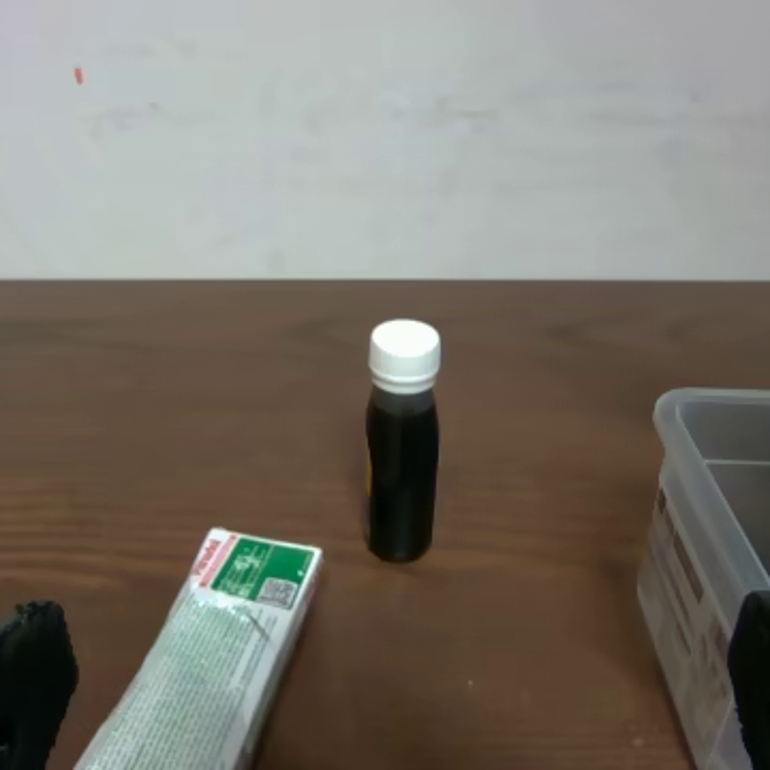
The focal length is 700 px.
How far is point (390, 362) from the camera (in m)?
0.286
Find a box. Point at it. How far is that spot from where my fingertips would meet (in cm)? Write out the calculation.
Where the fingertips would meet: pixel (379, 632), depth ≈ 9.5 cm
Box: pixel (182, 726), depth ≈ 23.1 cm
Ahead = object depth - fingertip depth = 23.1 - 9.5 = 13.6 cm
Right of the fingertips ≈ -6.7 cm
Down from the fingertips ≈ 8.0 cm
Total distance = √(ahead² + right² + down²) = √(13.6² + (-6.7)² + 8.0²) = 17.1 cm
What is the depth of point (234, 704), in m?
0.239
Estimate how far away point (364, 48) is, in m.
0.521
